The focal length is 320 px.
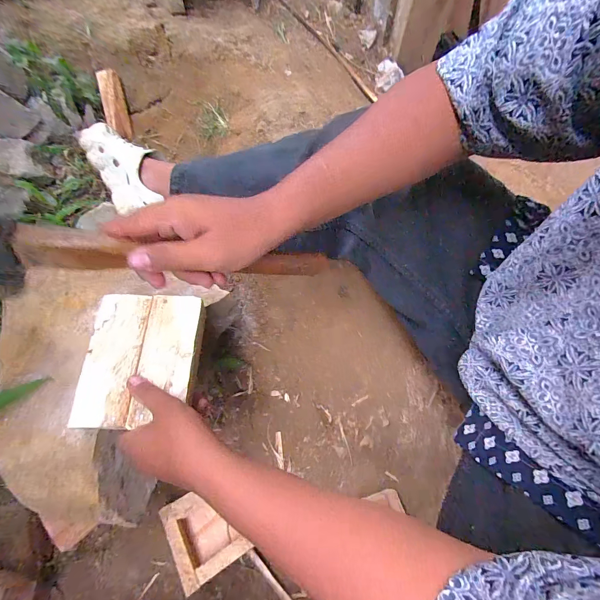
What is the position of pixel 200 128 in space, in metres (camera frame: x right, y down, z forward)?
(-0.217, -0.372, 0.703)

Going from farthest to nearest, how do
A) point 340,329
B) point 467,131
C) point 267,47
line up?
1. point 267,47
2. point 340,329
3. point 467,131

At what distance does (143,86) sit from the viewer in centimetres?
76.0

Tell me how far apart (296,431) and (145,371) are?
28.6cm

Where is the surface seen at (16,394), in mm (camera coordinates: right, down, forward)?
(-380, 126, 433)

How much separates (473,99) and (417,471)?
528 millimetres

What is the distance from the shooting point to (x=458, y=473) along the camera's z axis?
0.325 meters

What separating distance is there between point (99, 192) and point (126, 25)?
456 mm

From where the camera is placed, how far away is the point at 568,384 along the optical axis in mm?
248

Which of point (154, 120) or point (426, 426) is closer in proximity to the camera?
point (426, 426)

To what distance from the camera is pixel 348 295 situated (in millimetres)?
637

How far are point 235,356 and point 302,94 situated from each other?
1.961 feet

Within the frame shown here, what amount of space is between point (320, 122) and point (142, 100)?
17.35 inches

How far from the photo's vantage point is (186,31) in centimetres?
78.8

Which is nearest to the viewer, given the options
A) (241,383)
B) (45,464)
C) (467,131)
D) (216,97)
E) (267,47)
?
(467,131)

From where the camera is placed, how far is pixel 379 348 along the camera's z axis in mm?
636

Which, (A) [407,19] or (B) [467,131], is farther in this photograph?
(A) [407,19]

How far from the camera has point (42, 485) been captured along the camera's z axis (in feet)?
1.212

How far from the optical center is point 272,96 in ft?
2.196

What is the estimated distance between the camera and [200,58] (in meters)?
0.766

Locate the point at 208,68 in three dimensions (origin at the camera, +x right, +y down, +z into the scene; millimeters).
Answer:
(-214, -539, 753)

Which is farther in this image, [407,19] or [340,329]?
[407,19]

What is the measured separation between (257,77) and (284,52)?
0.163 m
